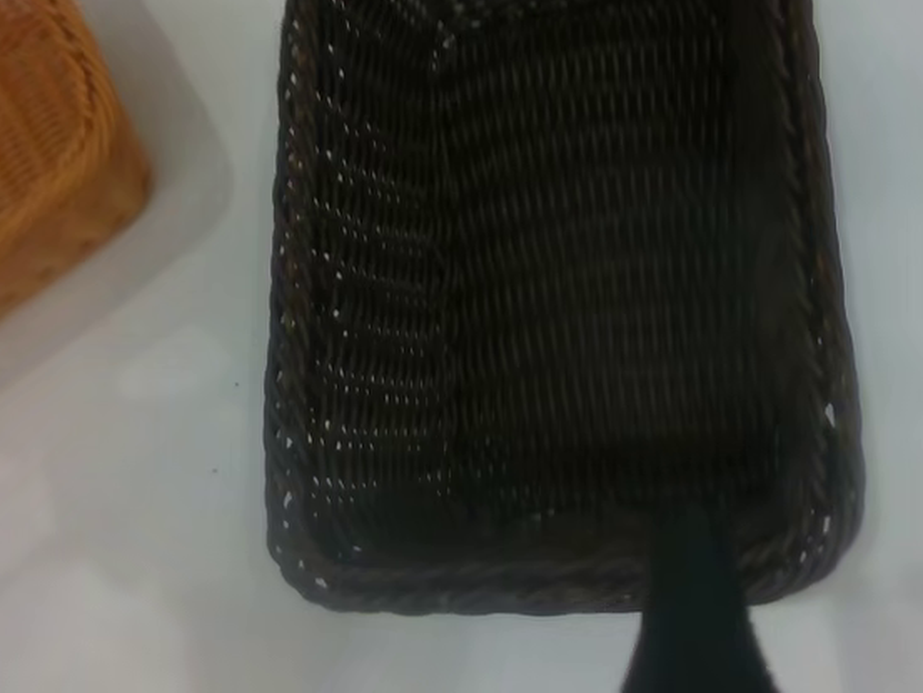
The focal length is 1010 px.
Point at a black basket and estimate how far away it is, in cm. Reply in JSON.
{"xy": [558, 318], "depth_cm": 41.2}
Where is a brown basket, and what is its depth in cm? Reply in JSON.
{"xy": [65, 171], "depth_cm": 40.2}
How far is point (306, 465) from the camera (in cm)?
34.1
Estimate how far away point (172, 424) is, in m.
0.456
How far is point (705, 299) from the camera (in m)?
0.399
